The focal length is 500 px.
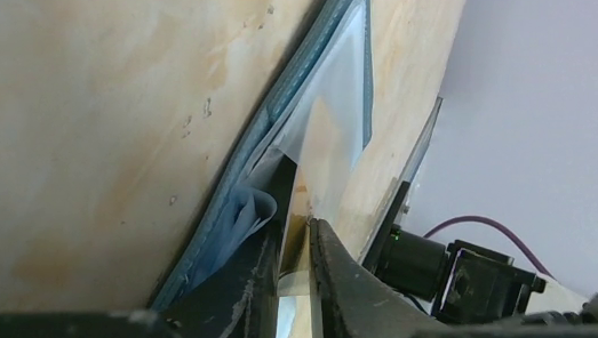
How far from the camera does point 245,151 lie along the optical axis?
0.370 ft

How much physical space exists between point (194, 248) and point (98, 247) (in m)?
0.028

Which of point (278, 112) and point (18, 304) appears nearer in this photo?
point (18, 304)

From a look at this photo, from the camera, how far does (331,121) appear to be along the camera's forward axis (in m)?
0.159

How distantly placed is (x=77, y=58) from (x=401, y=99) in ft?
1.024

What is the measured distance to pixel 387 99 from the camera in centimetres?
29.7

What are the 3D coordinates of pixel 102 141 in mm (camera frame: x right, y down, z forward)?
(-29, -4, 72)

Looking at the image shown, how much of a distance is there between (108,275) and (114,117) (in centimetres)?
2.9

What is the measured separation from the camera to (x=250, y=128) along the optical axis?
0.114 metres

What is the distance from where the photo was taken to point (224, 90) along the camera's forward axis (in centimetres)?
10.1

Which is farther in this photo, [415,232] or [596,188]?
[415,232]

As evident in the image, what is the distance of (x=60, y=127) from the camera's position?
0.208 ft

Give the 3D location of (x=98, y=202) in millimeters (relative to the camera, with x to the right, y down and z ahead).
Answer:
(-31, 5, 76)

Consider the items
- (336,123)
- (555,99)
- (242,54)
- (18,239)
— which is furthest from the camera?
(555,99)

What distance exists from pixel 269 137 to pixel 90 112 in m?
0.056

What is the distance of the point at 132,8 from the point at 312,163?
95 mm

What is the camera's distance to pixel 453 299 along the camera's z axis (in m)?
0.474

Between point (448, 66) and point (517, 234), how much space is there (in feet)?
1.024

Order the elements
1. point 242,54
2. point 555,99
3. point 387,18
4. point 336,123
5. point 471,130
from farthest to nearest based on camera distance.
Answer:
point 471,130 → point 555,99 → point 387,18 → point 336,123 → point 242,54

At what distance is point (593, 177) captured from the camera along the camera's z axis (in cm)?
72.0

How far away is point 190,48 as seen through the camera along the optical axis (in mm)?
85

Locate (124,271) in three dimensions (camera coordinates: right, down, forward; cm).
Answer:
(-3.2, 1.9, 8.9)

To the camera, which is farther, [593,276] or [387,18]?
[593,276]
